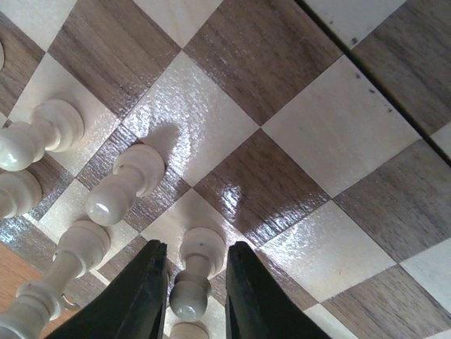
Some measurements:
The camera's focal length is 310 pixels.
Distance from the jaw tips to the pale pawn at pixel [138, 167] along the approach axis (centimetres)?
I'd say 0.8 cm.
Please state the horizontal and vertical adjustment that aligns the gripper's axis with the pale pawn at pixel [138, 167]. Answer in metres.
It's 0.018 m to the left and 0.025 m up.
